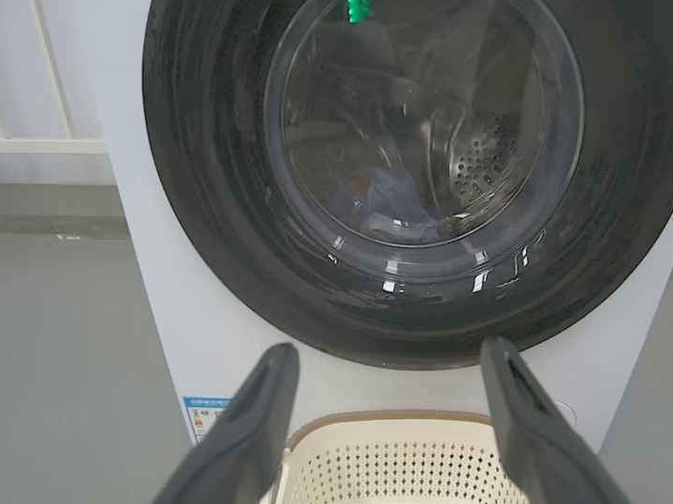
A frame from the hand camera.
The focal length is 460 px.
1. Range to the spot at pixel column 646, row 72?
Its depth is about 32.8 centimetres.
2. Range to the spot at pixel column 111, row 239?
Its depth is about 130.6 centimetres.
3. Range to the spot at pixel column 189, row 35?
Its depth is about 37.0 centimetres.
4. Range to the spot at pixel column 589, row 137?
Its depth is about 37.1 centimetres.
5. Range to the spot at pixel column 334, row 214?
Its depth is about 47.7 centimetres.
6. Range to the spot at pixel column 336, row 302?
Its depth is about 46.4 centimetres.
